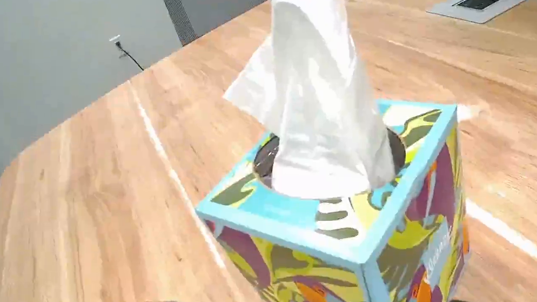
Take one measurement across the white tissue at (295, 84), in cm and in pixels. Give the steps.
Physical size ≈ 8.8 cm
Opposite edges: (271, 9), (333, 197)
Size in the image = √((333 - 271)² + (197 - 9)²) = 198 px
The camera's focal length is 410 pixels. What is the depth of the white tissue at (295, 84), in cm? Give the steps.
Distance from the camera = focal length · physical size / size in the image = 410 · 8.8 / 198 = 18.2 cm
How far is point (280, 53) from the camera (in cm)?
18.0
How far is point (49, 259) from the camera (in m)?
0.471
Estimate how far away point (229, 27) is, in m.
0.905
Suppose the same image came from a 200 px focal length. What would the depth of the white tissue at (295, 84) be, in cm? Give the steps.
Distance from the camera = focal length · physical size / size in the image = 200 · 8.8 / 198 = 8.9 cm
